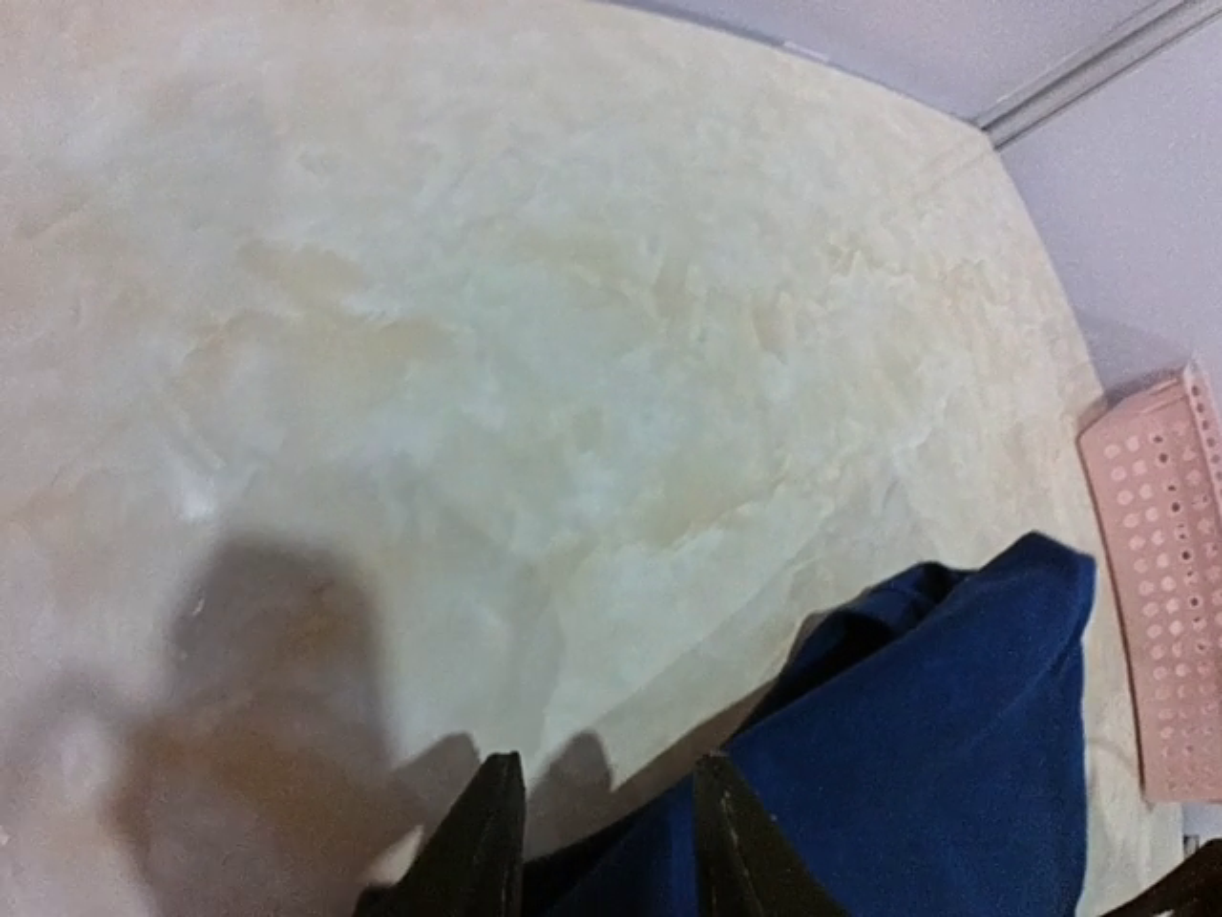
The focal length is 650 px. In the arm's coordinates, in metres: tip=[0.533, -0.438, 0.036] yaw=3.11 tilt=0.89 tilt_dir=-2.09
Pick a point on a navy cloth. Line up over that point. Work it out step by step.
Navy cloth: pixel (909, 753)
Going straight down, the gripper lands at: (524, 756)
Gap right in the picture ≈ 0.082 m
Gap up in the picture ≈ -0.005 m
Picture right, in the arm's axes = (cos(yaw), sin(yaw)) = (cos(3.11), sin(3.11)) = (-1.000, 0.032)
Picture up, in the arm's axes = (-sin(yaw), cos(yaw)) = (-0.032, -1.000)
Move = gap right · picture right + gap up · picture up = 0.082 · (-1.000, 0.032) + (-0.005) · (-0.032, -1.000) = (-0.082, 0.008) m
Target = tip + move = (0.533, -0.438) + (-0.082, 0.008) = (0.451, -0.430) m
Distance to move = √((-0.082)² + 0.008²) = 0.082 m
Lined up already (within 0.02 m)? 0.082 ≥ 0.02, so no
